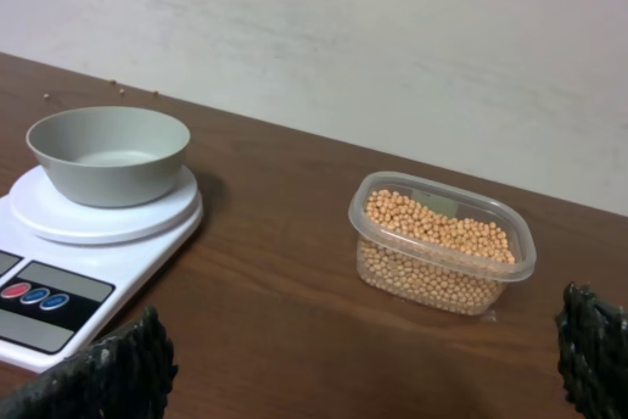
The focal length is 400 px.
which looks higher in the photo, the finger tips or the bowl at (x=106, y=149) the bowl at (x=106, y=149)
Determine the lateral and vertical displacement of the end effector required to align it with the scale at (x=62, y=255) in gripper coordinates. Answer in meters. left by 0.214 meters and down by 0.086 meters
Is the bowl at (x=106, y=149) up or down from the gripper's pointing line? down
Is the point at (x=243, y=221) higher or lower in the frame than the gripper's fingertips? higher
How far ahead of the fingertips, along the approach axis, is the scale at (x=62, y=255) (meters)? 0.170 meters
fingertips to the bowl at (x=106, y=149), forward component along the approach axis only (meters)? 0.288 meters
